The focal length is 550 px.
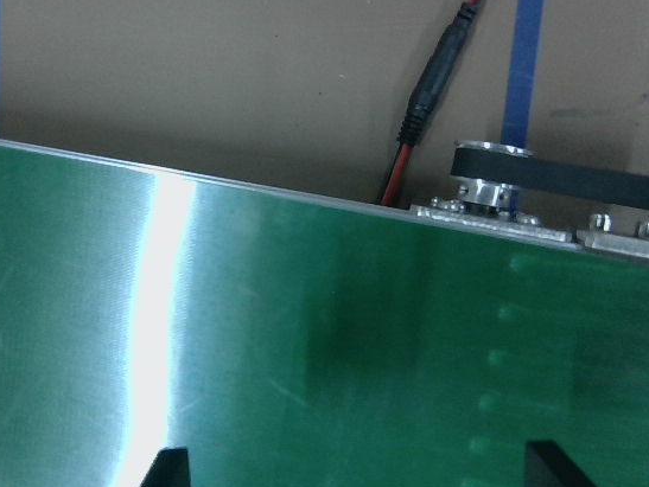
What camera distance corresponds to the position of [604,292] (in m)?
0.166

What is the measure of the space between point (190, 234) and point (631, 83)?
0.599ft

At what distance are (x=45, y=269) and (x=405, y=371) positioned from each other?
131mm

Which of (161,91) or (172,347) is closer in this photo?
(172,347)

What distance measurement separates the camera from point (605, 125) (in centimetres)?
22.4

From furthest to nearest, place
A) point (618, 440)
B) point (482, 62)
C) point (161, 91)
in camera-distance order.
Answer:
point (161, 91), point (482, 62), point (618, 440)

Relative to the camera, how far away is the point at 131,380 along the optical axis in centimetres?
19.3

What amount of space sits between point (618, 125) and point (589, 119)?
0.46 inches

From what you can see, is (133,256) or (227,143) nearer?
(133,256)

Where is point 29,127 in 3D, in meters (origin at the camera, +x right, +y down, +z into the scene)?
(-0.141, -0.056, 0.260)

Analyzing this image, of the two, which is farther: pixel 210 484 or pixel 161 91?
pixel 161 91

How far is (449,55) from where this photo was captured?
0.223 metres

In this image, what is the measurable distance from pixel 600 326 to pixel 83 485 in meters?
0.187

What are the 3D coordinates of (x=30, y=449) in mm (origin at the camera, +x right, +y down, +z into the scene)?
(-110, 77, 202)

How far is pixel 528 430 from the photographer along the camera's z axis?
0.174 metres

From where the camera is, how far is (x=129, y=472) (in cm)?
19.6

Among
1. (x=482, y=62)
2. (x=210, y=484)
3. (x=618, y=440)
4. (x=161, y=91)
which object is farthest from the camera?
(x=161, y=91)

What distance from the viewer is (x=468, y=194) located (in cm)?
19.7

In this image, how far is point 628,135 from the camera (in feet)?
0.733

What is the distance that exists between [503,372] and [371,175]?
0.337ft

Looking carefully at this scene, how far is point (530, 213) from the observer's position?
23.1cm

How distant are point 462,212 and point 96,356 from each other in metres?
0.136

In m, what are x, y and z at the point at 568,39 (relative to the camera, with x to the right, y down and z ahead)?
(0.098, -0.082, 0.222)
